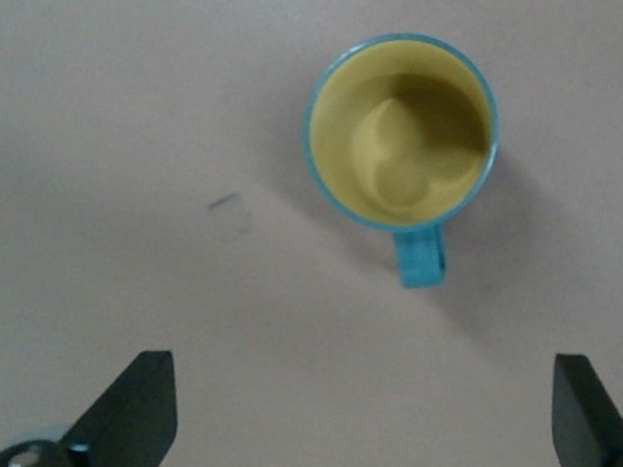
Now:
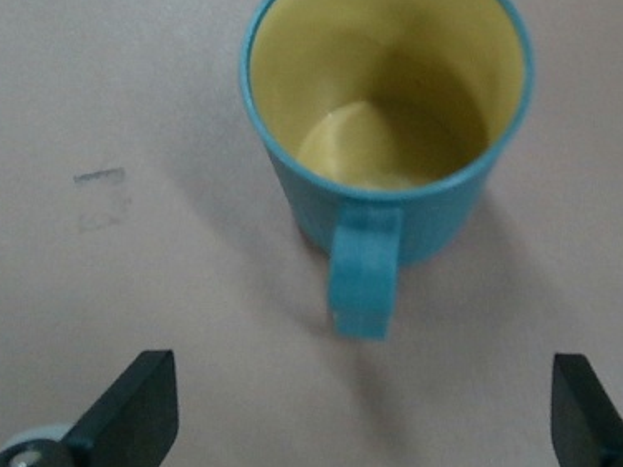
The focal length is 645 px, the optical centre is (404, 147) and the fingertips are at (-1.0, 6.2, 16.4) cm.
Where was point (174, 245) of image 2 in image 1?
[290, 238]
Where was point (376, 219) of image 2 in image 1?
[418, 235]
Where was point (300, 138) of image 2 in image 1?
[352, 141]
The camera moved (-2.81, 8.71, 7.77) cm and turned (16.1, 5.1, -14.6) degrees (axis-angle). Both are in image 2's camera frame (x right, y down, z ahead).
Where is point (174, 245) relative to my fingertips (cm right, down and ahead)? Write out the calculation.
Same point in image 1: (290, 238)
Lens distortion: small
With the camera's turn undone = (290, 238) rotated by (-16.1, -5.1, 14.6) degrees = (172, 394)
Shift in y = 394 − 245 = 149 px
Pixels from centre = 394 − 147 = 247 px
Depth = (focal length × move down − pixels from centre × move ahead) / shift = (645 × 8.71 − 247 × 7.77) / 149 = (5617.95 − 1919.19) / 149 = 3698.76 / 149 = 24.8 cm
Right of the camera = (x − centre x) × depth / focal length = (174 − 404) × 24.8 / 645 = -8.8 cm
Down from the camera = (y − centre y) × depth / focal length = (245 − 147) × 24.8 / 645 = 3.8 cm
From the fingertips = (right, down, depth) − fingertips = (-8.8, 3.8, 24.8) − (-1.0, 6.2, 16.4) = (-7.8, -2.4, 8.4) cm
Between the fingers? no
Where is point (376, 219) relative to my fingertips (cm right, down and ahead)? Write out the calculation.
Same point in image 1: (418, 235)
Lens distortion: small
With the camera's turn undone = (418, 235) rotated by (-16.1, -5.1, 14.6) degrees = (310, 424)
Shift in y = 424 − 219 = 205 px
Pixels from centre = 424 − 147 = 277 px
Depth = (focal length × move down − pixels from centre × move ahead) / shift = (645 × 8.71 − 277 × 7.77) / 205 = (5617.95 − 2152.29) / 205 = 3465.66 / 205 = 16.9 cm
Right of the camera = (x − centre x) × depth / focal length = (376 − 404) × 16.9 / 645 = -0.7 cm
Down from the camera = (y − centre y) × depth / focal length = (219 − 147) × 16.9 / 645 = 1.9 cm
From the fingertips = (right, down, depth) − fingertips = (-0.7, 1.9, 16.9) − (-1.0, 6.2, 16.4) = (0.3, -4.3, 0.5) cm
Between the fingers? no
